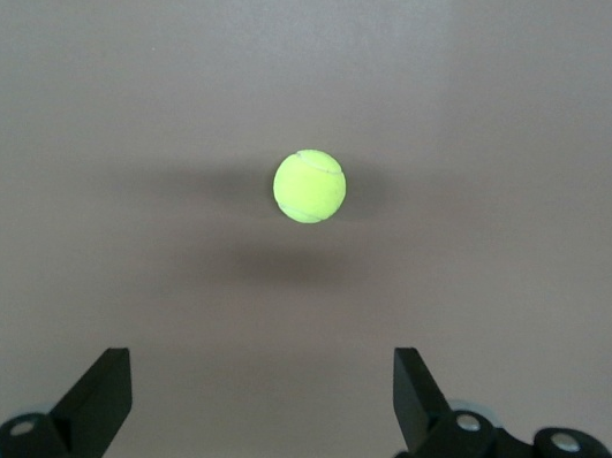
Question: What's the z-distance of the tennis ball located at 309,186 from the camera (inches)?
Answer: About 15.4in

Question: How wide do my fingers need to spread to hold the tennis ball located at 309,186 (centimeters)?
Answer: About 6.4cm

